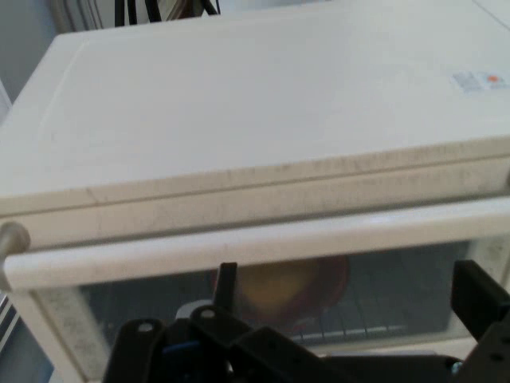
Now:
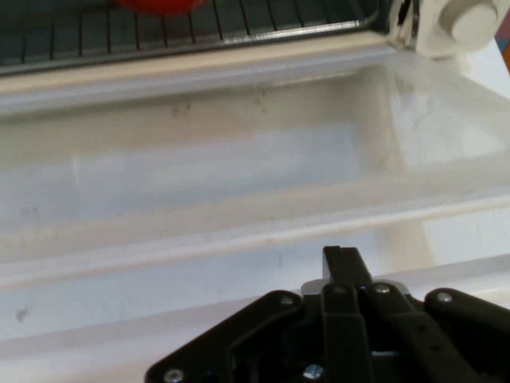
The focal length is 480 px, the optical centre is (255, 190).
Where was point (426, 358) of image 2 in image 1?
on the gripper
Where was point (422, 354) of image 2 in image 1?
on the gripper
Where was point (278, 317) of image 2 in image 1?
moved
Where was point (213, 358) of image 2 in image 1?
on the gripper
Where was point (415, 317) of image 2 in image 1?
on the gripper
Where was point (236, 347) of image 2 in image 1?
on the gripper
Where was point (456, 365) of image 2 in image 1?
on the gripper
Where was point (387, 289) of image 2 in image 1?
on the gripper
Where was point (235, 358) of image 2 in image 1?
on the gripper
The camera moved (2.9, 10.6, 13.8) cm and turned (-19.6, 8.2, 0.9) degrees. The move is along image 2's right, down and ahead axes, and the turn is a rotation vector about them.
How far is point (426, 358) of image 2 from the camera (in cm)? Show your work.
Match in image 1: it moves with the camera, so can't triangulate
Estimated depth ~ 10.2 cm
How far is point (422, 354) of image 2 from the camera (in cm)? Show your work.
Match in image 1: it moves with the camera, so can't triangulate
Estimated depth ~ 10.3 cm
